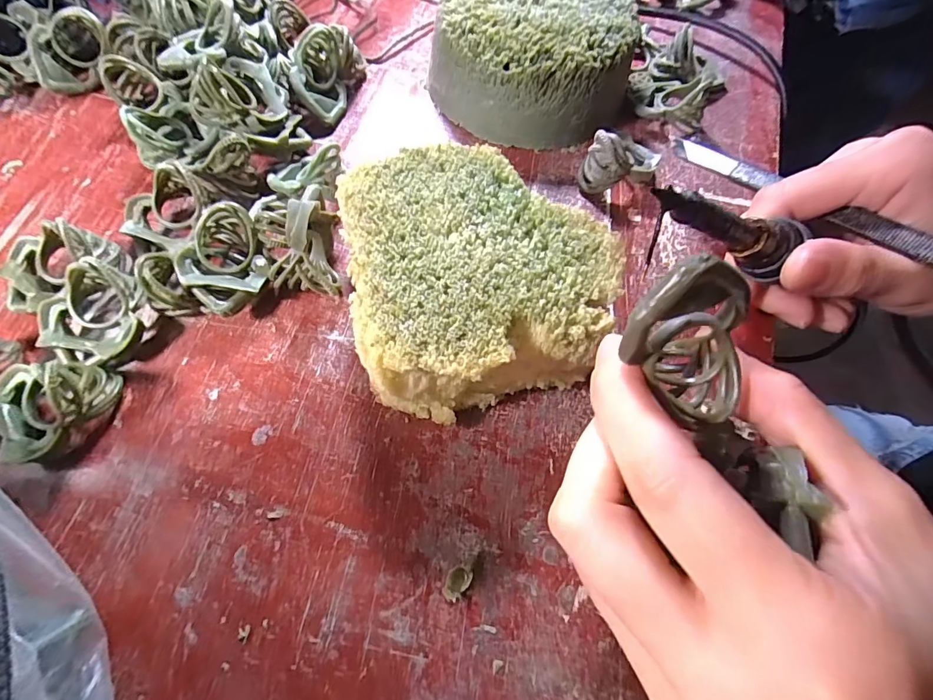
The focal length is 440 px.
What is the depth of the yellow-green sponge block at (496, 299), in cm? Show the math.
Edge pixels: (348, 272), (623, 272)
Physical size across the view ≈ 11.1 cm
Apparent size = 623 - 348 = 275 px
Depth = focal length × physical size / apparent size = 440 × 11.1 / 275 = 17.8 cm
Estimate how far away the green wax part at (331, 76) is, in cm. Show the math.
Edge pixels: (326, 24), (326, 130)
Physical size across the view ≈ 5.7 cm
Apparent size = 130 - 24 = 106 px
Depth = focal length × physical size / apparent size = 440 × 5.7 / 106 = 23.7 cm
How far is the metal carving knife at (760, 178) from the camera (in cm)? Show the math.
Edge pixels: (675, 149), (932, 253)
Physical size across the view ≈ 10.4 cm
Apparent size = √((932 - 675)² + (253 - 149)²) = 277 px
Depth = focal length × physical size / apparent size = 440 × 10.4 / 277 = 16.5 cm
